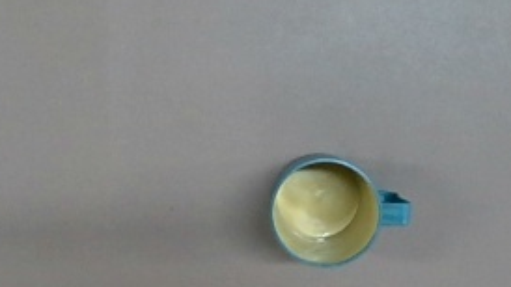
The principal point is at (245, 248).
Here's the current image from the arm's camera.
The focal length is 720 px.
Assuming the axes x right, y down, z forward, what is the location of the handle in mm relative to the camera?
[125, -33, 599]
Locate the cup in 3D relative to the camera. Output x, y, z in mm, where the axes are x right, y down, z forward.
[73, -31, 630]
